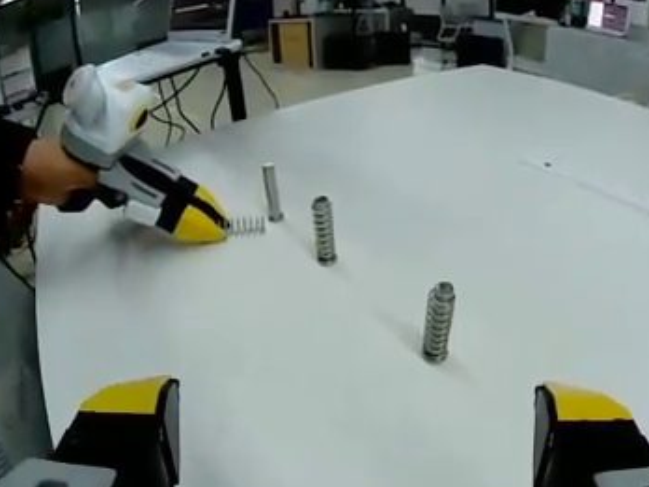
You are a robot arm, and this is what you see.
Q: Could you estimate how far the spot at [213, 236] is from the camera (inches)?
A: I'd say 14.3 inches.
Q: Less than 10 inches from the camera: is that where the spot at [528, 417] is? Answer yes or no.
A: Yes
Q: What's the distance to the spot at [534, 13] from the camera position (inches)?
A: Close to 76.6 inches.
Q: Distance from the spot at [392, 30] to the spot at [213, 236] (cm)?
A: 536.0 centimeters or so.
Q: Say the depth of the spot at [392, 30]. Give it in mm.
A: 4771 millimeters.
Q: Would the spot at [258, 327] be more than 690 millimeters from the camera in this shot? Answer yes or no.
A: No
